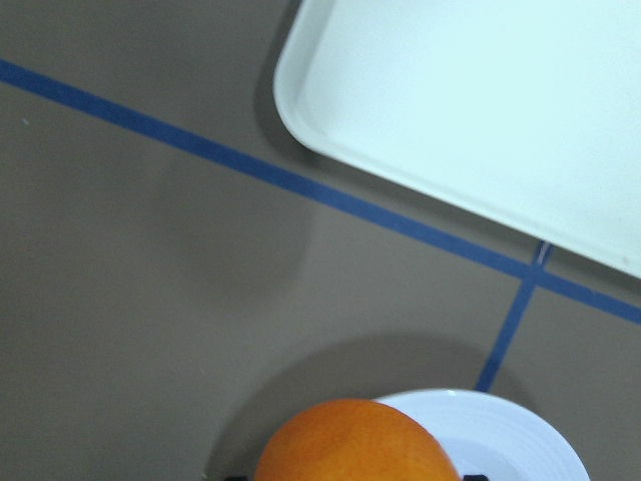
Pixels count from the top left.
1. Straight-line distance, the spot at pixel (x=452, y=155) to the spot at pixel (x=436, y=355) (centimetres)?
Measured point to point, the spot at pixel (x=452, y=155) and the spot at pixel (x=436, y=355) are 11.6 centimeters apart.
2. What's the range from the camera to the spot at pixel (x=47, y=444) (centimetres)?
The estimated depth of the spot at pixel (x=47, y=444) from the camera is 24.4 centimeters.
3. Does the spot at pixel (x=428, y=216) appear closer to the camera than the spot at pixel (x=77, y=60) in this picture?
Nope.
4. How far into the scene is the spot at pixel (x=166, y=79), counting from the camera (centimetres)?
The estimated depth of the spot at pixel (x=166, y=79) from the camera is 23.3 centimeters.
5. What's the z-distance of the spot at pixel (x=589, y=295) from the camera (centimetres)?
From the lens, the spot at pixel (x=589, y=295) is about 28.7 centimeters away.
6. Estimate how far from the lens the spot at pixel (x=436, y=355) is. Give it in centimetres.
The spot at pixel (x=436, y=355) is at a depth of 27.5 centimeters.
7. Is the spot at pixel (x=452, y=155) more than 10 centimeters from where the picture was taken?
Yep.
